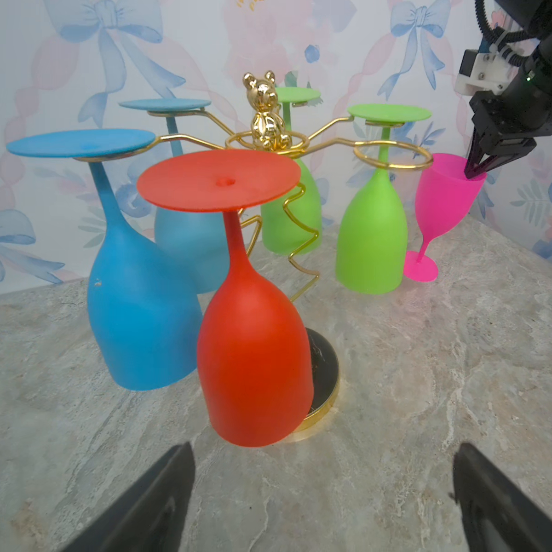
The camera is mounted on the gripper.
Prompt: What distance is the pink cup from the robot's fingertips? A rough figure will do.
Response: 391 mm

